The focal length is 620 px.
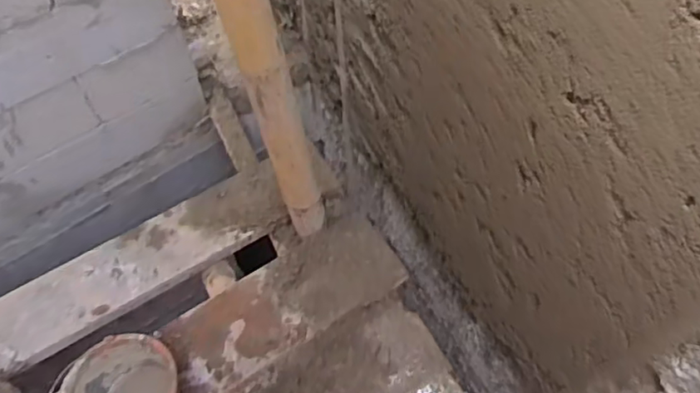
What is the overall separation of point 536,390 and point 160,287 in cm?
96.2

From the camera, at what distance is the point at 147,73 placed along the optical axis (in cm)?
168.0

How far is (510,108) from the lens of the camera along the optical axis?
1.01 meters

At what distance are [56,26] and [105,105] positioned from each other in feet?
0.95

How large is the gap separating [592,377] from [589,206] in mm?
418

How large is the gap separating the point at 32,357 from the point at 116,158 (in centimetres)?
60.7

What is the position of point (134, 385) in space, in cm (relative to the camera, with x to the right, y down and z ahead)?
(-47.0, 41.1, 137.5)

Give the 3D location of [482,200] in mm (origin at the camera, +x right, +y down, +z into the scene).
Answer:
(274, 8, 1271)

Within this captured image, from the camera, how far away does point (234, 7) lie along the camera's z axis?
36.27 inches

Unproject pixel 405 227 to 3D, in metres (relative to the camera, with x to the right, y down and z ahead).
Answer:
(0.172, 0.094, 1.913)

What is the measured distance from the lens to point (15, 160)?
1.58 metres

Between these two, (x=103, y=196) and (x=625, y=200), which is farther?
(x=103, y=196)

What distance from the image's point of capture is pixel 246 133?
184.2 centimetres

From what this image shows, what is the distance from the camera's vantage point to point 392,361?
1.46 m

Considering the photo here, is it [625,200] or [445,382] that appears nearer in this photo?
[625,200]

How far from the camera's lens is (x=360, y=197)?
87.93 inches

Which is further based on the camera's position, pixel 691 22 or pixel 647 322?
pixel 647 322

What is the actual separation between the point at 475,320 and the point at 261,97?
93.3cm

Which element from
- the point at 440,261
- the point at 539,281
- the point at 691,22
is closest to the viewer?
the point at 691,22

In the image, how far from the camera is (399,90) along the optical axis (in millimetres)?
1411

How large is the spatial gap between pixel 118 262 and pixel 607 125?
119.9cm

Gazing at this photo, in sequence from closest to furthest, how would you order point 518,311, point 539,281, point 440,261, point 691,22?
point 691,22 → point 539,281 → point 518,311 → point 440,261

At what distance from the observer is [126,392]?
1366 millimetres
